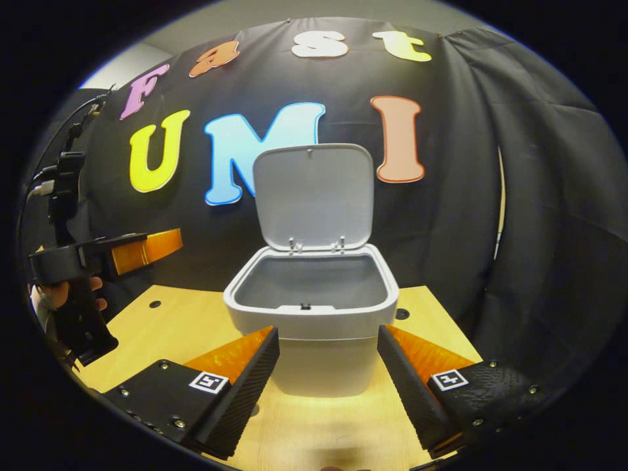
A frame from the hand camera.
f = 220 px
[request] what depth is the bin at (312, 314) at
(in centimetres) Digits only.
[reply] 19.4
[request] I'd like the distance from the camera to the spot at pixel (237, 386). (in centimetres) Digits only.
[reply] 6.3
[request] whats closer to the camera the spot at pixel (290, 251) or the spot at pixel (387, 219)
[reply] spot at pixel (290, 251)
